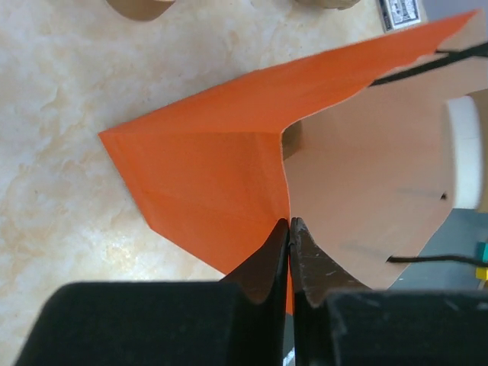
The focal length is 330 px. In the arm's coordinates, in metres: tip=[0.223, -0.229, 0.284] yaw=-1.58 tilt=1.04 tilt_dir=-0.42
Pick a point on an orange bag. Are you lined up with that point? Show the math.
Orange bag: pixel (213, 175)
Spot straight below the gripper: (258, 221)
Error right in the image ~ -0.019 m
Error up in the image ~ 0.025 m
Image right, in the arm's axes = (cos(yaw), sin(yaw)) = (cos(-1.58), sin(-1.58)) = (-0.009, -1.000)
Image up, in the arm's axes = (-sin(yaw), cos(yaw)) = (1.000, -0.009)
Move = error right * image right + error up * image up = -0.019 * (-0.009, -1.000) + 0.025 * (1.000, -0.009) = (0.025, 0.019) m
Target = tip + move = (0.223, -0.229) + (0.025, 0.019) = (0.248, -0.210) m
Length of the move = sqrt(0.025**2 + 0.019**2) = 0.031 m
Lined up (within 0.02 m)? 0.031 >= 0.02, so no
